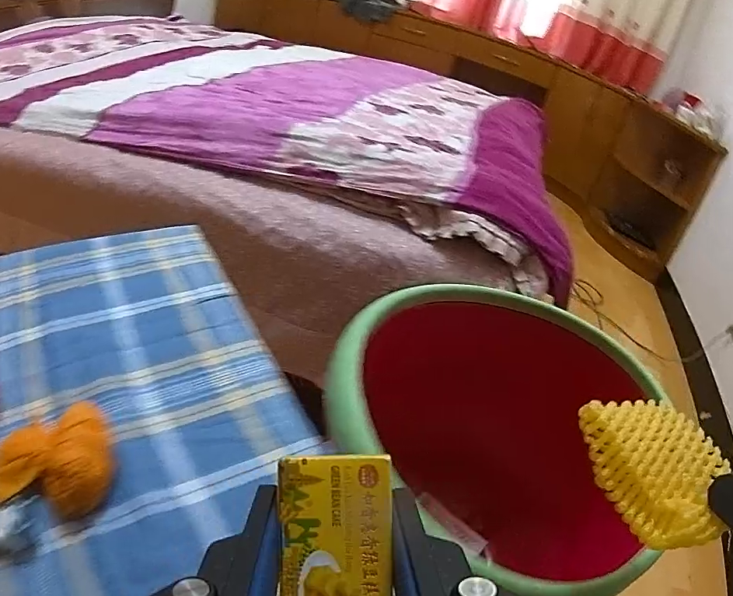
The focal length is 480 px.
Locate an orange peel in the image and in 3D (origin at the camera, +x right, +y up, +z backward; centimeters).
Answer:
(60,459), at (-14.0, -6.9, -17.7)

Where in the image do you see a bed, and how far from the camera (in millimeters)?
(231,120), 788 millimeters

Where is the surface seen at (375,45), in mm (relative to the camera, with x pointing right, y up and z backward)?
(72, 1609, -2733)

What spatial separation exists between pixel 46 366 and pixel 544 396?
0.383m

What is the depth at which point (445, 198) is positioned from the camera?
0.678 m

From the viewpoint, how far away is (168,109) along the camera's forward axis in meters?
0.830

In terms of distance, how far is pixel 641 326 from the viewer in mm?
1717

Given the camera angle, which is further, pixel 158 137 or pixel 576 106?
pixel 576 106

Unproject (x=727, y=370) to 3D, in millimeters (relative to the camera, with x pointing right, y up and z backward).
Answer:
(1239, -185, -1282)

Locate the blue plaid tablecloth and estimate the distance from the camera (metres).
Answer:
[99,315], 0.293 metres

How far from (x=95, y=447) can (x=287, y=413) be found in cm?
11.1

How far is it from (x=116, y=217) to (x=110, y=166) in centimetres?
10.3

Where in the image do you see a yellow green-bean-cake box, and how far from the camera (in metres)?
(336, 538), 0.096 metres

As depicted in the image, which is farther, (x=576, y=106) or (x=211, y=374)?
(x=576, y=106)

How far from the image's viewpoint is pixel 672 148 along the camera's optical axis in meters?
2.060

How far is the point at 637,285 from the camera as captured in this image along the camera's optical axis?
203.5 cm

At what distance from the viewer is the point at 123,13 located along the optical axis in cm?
202.1

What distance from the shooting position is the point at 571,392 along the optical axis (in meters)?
0.370

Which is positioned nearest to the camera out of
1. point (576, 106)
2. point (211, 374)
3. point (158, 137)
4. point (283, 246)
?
point (211, 374)

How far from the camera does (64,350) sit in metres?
0.260

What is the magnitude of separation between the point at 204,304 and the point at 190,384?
79mm
